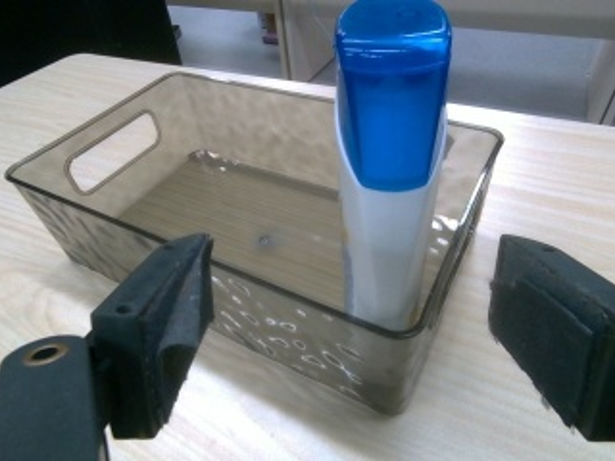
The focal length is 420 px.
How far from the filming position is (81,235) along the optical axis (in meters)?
0.251

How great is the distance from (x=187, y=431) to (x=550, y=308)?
19.1cm

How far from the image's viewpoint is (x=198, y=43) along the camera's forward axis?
236.2 centimetres

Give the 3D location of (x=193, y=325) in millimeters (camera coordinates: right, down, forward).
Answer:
(-24, 20, 87)

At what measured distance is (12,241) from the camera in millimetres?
329

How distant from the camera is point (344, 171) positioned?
0.420 ft

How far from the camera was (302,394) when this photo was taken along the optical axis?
218mm

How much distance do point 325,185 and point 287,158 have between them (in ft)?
0.129

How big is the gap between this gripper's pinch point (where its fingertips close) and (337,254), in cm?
17.3

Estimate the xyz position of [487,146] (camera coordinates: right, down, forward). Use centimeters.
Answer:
(10.6, -4.9, 24.4)

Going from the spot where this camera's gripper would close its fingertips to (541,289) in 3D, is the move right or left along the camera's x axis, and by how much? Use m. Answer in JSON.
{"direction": "right", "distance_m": 0.035}

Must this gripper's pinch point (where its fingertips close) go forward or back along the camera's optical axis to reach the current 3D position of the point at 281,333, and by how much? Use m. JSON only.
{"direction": "forward", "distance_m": 0.085}

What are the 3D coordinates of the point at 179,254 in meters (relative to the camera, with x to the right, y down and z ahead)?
(-0.027, 0.005, 0.087)

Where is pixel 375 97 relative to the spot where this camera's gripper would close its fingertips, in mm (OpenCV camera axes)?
(8, -41, -4)

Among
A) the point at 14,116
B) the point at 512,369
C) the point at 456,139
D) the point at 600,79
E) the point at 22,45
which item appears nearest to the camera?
the point at 512,369

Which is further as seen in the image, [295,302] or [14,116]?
[14,116]

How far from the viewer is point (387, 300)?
5.75 inches

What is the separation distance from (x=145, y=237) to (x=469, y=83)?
5.990 ft

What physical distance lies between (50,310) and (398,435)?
0.230 m

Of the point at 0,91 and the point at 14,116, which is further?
the point at 0,91

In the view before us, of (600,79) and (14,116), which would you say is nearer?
(14,116)

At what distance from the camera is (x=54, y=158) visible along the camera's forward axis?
27.8cm

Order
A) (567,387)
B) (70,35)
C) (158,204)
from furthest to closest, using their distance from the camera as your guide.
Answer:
(70,35)
(158,204)
(567,387)

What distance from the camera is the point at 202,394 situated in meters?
0.223

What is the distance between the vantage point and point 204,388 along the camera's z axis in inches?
8.86

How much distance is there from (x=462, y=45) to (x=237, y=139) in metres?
2.033

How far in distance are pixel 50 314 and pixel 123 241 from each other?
0.330 feet
